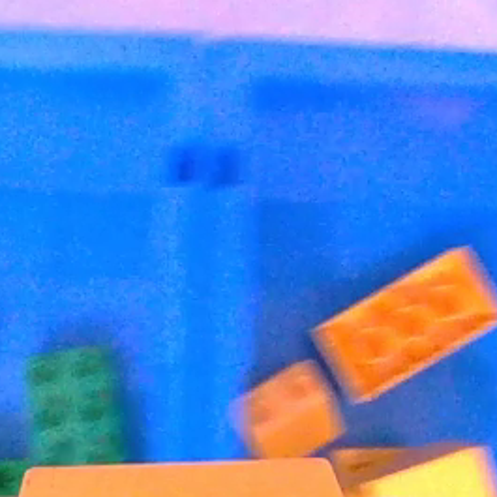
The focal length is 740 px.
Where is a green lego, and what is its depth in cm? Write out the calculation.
Location: (72, 383)
Edges: (32, 410), (116, 403)
Size in the image = sqrt((116 - 32)^2 + (410 - 403)^2) = 84 px
Real size ≈ 3.1 cm
Distance = focal length * real size / size in the image = 740 * 3.1 / 84 = 27.3 cm
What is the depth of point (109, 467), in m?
0.087
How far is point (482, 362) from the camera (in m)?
0.293
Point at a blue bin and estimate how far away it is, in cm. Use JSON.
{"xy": [175, 201], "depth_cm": 18.9}
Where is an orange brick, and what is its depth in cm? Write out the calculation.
Location: (443, 304)
Edges: (333, 368), (488, 279)
Size in the image = sqrt((488 - 333)^2 + (368 - 279)^2) = 179 px
Real size ≈ 6.6 cm
Distance = focal length * real size / size in the image = 740 * 6.6 / 179 = 27.3 cm
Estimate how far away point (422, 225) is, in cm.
30.0
